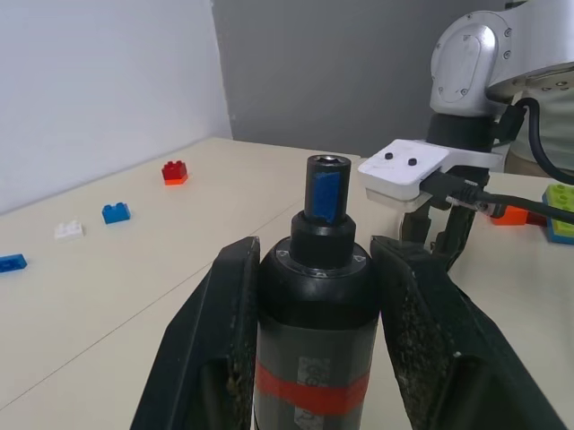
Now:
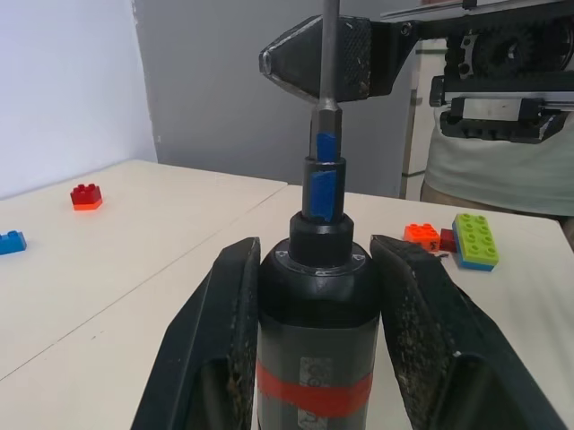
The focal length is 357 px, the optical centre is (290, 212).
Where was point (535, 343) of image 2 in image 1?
out of view
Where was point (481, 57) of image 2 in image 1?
moved
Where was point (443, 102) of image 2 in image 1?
moved
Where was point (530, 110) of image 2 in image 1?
out of view
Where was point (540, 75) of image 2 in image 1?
out of view
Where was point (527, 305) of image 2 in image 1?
out of view
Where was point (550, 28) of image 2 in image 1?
out of view
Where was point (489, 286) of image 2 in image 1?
out of view
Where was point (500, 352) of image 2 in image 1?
on the gripper
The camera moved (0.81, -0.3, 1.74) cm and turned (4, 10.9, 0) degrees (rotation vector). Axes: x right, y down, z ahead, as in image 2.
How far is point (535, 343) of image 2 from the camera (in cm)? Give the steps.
In image 1: out of view, so can't triangulate
Estimated depth ≈ 29.7 cm
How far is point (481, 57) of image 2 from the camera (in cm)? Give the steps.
In image 1: it moved, so can't triangulate
Estimated depth ≈ 13.2 cm
